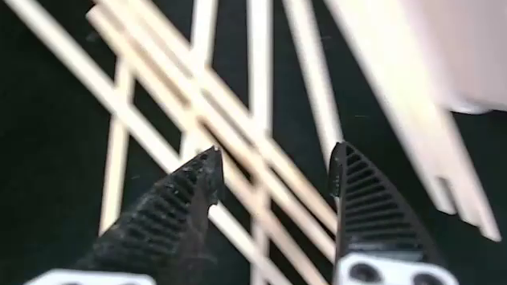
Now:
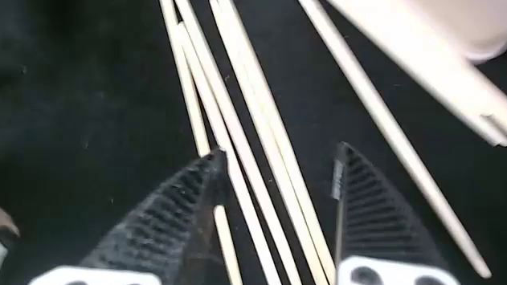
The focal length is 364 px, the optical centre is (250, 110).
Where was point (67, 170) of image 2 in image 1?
out of view
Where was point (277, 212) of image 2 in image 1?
hidden
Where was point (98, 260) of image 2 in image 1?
on the gripper
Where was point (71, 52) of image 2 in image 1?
out of view
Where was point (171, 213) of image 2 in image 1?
on the gripper
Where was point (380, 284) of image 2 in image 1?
on the gripper
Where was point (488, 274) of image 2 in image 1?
out of view
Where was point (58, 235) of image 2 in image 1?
out of view
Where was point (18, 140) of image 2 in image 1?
out of view
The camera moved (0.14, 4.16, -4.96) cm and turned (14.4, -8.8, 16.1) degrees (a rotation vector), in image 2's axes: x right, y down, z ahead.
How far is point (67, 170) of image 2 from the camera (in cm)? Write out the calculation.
Same point in image 1: out of view, so can't triangulate
Depth by eye: about 19.7 cm
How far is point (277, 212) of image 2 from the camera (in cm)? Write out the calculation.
Same point in image 1: hidden, so can't triangulate
Depth by eye: about 19.1 cm
